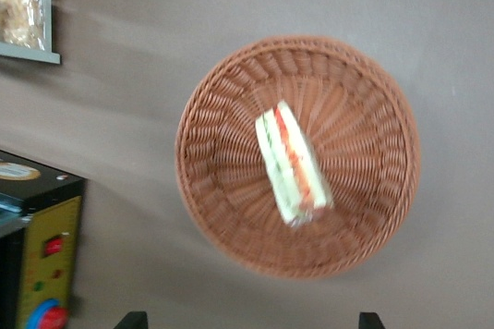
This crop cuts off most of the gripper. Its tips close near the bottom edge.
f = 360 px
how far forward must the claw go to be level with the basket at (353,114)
0.302 metres
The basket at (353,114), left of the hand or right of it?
right
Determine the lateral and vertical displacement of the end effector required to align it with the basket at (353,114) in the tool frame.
0.100 metres to the right, 0.113 metres up
